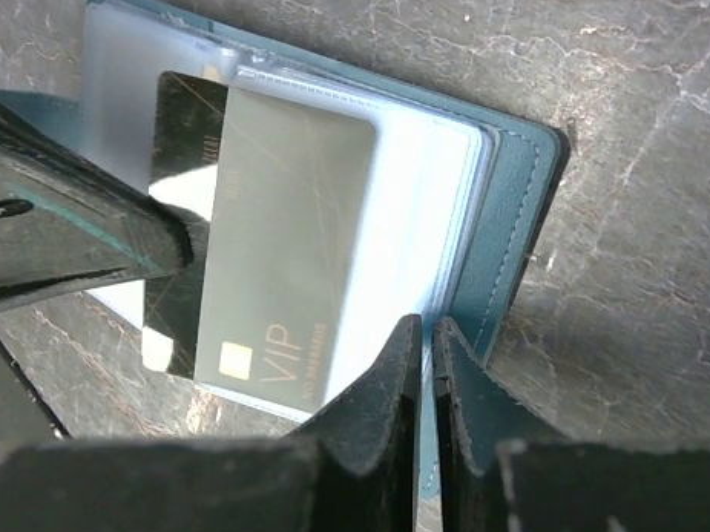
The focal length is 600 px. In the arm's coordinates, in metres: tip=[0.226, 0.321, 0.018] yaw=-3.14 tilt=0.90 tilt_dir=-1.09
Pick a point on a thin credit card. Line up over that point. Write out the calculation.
Thin credit card: pixel (264, 174)
Where the gripper would land: (442, 323)
Offset right in the image ≈ -0.036 m
Offset up in the image ≈ 0.039 m
Image right, in the arm's axes = (cos(yaw), sin(yaw)) = (cos(-3.14), sin(-3.14)) = (-1.000, -0.002)
Image up, in the arm's axes = (-sin(yaw), cos(yaw)) = (0.002, -1.000)
Move = offset right × image right + offset up × image up = -0.036 × (-1.000, -0.002) + 0.039 × (0.002, -1.000) = (0.036, -0.039) m
Goal = tip + move = (0.226, 0.321) + (0.036, -0.039) = (0.262, 0.282) m
Distance to move = √(0.036² + (-0.039)²) = 0.053 m
Lined up already (within 0.02 m)? 0.053 ≥ 0.02, so no
